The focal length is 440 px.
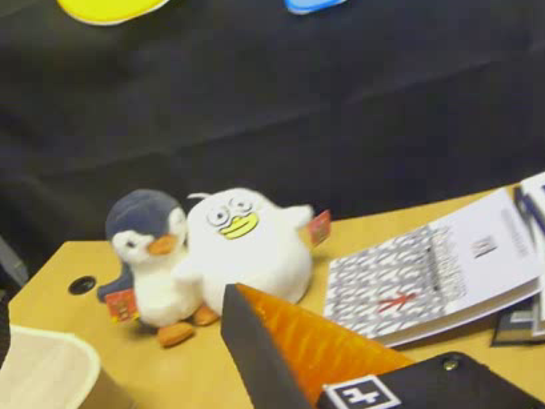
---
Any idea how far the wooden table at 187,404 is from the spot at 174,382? Roughly 1.7 inches.
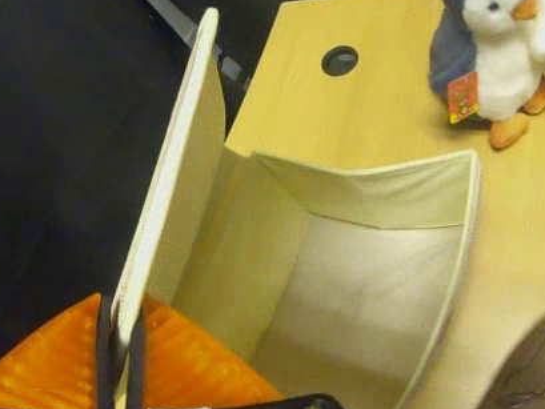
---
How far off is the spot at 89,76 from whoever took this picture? Roughly 29.5 inches.
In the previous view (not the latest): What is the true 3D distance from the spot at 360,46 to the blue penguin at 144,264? Roughly 18.5 inches.
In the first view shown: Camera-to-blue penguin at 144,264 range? Roughly 20.0 inches.
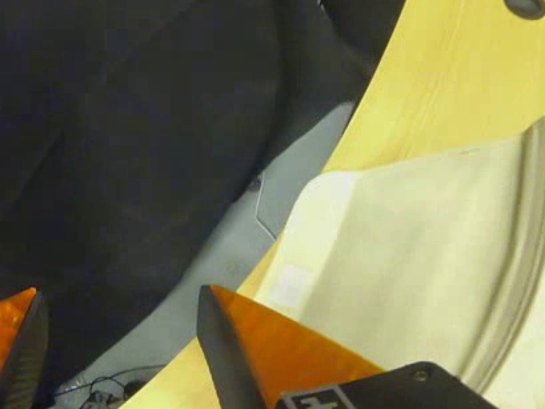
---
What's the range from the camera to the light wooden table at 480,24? Roughly 16.6 inches.
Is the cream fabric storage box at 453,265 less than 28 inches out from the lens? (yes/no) Yes.
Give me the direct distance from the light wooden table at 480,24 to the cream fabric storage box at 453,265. Roughly 11.7 inches.
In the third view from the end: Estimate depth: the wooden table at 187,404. Roughly 18.0 inches.
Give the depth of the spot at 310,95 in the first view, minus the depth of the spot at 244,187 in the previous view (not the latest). 12.3 inches.
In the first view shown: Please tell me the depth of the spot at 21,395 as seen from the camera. Roughly 18.0 inches.
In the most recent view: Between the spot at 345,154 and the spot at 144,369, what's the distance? Roughly 39.4 inches.
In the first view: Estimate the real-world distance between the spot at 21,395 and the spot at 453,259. Roughly 21.4 inches.
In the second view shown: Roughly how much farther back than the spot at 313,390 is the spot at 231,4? Roughly 15.4 inches.
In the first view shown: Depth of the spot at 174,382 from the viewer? Roughly 19.3 inches.
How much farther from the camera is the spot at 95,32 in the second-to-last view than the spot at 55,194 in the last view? 3.9 inches.
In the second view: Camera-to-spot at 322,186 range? Roughly 15.4 inches.
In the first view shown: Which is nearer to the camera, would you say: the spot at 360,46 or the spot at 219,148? The spot at 360,46.
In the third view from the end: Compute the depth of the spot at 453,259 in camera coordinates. Roughly 18.1 inches.
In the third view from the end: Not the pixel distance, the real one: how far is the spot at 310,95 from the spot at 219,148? Roughly 7.6 inches.
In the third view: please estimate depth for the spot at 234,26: Roughly 27.8 inches.
